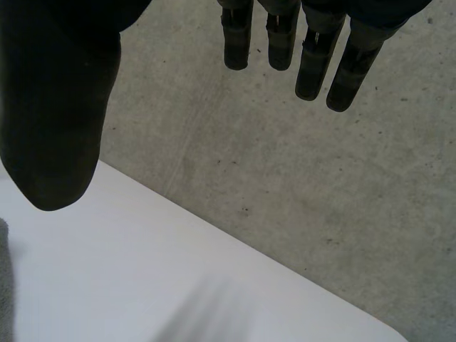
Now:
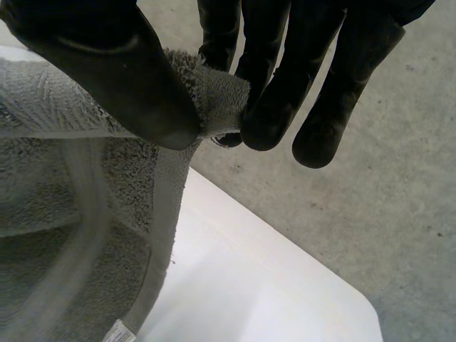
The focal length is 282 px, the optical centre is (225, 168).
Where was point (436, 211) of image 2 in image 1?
[452, 232]
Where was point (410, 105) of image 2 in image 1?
[409, 133]
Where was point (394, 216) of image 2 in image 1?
[412, 242]
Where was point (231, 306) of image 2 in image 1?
out of view
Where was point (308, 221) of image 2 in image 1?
[326, 257]
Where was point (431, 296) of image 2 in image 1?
out of view
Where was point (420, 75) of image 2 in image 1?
[414, 104]
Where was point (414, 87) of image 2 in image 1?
[410, 116]
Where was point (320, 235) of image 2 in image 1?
[341, 271]
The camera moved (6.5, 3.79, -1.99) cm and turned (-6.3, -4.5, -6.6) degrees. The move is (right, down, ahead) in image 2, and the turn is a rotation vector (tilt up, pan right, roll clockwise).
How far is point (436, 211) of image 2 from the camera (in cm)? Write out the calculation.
Same point in image 1: (452, 232)
Lens distortion: small
Corrected for the turn = (452, 232) rotated by (6.3, 4.5, 6.6) degrees = (477, 231)
Parallax in x = 477 − 436 = 41 px
Pixels from centre = 477 − 225 = 252 px
Depth = (focal length × move right − pixels from centre × move ahead) / parallax = (282 × 6.5 − 252 × (-1.99)) / 41 = (1833 − (-501.48)) / 41 = 2334.48 / 41 = 56.9 cm
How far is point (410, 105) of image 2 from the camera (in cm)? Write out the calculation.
Same point in image 1: (409, 133)
Lens distortion: small
Corrected for the turn = (409, 133) rotated by (6.3, 4.5, 6.6) degrees = (451, 123)
Parallax in x = 451 − 410 = 41 px
Pixels from centre = 451 − 225 = 226 px
Depth = (focal length × move right − pixels from centre × move ahead) / parallax = (282 × 6.5 − 226 × (-1.99)) / 41 = (1833 − (-449.74)) / 41 = 2282.74 / 41 = 55.7 cm
